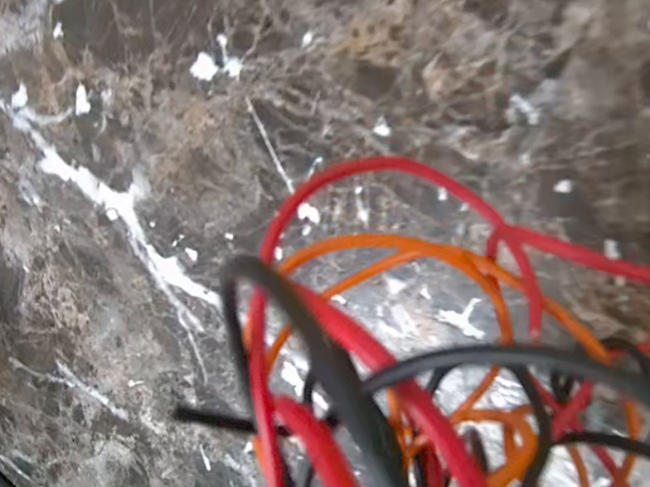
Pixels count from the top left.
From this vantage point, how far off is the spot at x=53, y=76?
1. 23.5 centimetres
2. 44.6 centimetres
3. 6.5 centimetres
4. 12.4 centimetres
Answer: 1
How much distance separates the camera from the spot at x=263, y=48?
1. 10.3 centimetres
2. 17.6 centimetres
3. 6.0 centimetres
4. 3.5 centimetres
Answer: 2
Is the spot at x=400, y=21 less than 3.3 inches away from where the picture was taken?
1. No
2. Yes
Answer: 1
